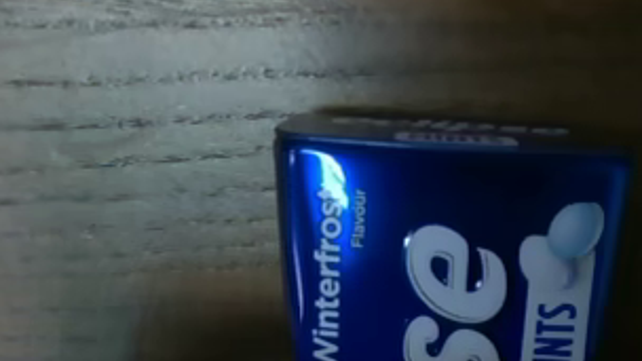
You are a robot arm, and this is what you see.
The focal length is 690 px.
In this picture, how far from the camera is the point at 161,243?
It's 0.100m away.
For this image, determine the depth of the point at 210,191.
Close to 0.098m.
Is the point at 362,307 out past 0.2m from the camera? Answer yes or no.
No
Which has the larger depth value, the point at 507,302 or the point at 157,286?
The farther one is the point at 157,286.
I need to know: is the point at 537,338 over 0.1m from the camera? Answer yes or no.
No
From the camera's point of view, is the point at 161,146 more than 0.2m away? Answer yes or no.
No
